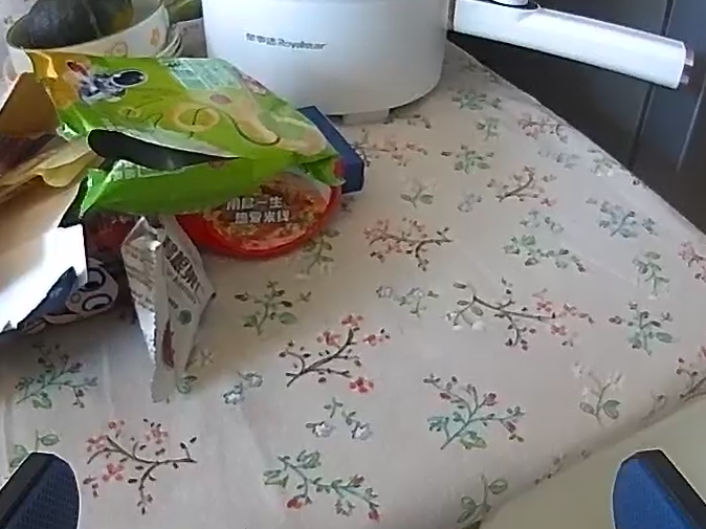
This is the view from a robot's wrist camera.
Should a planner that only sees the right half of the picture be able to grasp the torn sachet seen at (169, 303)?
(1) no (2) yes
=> (1) no
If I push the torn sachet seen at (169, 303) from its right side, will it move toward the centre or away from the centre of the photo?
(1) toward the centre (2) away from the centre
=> (2) away from the centre
